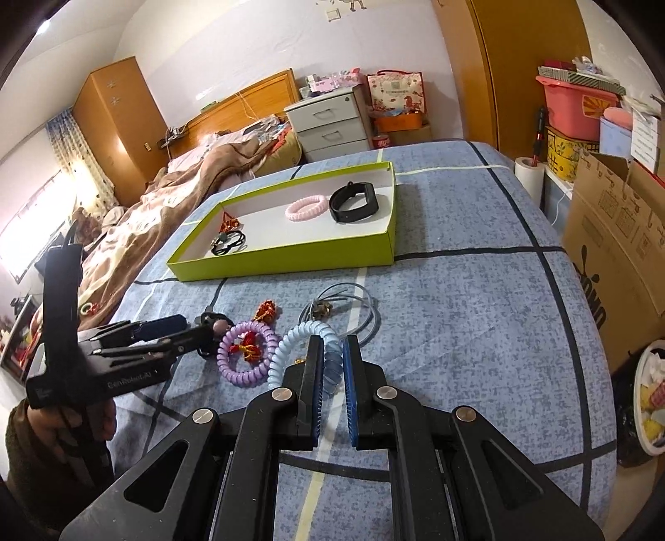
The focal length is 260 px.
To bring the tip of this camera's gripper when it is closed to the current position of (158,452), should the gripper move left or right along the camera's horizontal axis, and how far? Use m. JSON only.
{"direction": "left", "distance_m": 0.045}

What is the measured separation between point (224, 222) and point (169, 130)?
232.9cm

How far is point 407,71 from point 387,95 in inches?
10.49

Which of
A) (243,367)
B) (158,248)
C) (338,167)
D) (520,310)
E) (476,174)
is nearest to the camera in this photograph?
(520,310)

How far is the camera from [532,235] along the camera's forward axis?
17.1cm

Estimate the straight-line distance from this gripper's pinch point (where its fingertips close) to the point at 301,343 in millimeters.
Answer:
27

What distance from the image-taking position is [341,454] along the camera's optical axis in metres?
0.12

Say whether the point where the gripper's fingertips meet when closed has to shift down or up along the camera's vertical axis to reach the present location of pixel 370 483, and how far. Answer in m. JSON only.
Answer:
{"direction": "down", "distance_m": 0.068}

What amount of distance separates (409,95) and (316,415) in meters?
1.67

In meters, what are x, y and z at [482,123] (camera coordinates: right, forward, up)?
(0.676, 0.835, 0.696)

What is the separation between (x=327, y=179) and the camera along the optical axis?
313 millimetres

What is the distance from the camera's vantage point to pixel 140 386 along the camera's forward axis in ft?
0.39

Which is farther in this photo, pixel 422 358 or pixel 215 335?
pixel 215 335

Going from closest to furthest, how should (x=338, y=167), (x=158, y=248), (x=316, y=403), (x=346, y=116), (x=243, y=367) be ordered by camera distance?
(x=316, y=403) → (x=243, y=367) → (x=338, y=167) → (x=158, y=248) → (x=346, y=116)

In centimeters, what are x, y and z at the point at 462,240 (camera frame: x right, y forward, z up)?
(11.1, 19.4, 3.3)

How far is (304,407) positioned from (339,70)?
1.87m

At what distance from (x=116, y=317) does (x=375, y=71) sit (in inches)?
71.14

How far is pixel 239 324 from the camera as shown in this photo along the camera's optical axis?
0.19m

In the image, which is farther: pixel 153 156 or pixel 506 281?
pixel 153 156

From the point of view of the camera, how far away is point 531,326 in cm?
12.4

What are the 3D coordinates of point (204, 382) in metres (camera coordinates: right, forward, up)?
(-0.101, 0.176, -0.082)

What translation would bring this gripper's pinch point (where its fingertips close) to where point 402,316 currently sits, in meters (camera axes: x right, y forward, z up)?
(0.048, 0.038, 0.011)

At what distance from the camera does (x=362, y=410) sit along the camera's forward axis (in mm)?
68

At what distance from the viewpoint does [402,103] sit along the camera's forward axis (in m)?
1.24

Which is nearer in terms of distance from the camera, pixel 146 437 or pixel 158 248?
pixel 146 437

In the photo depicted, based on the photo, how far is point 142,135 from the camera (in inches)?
62.52
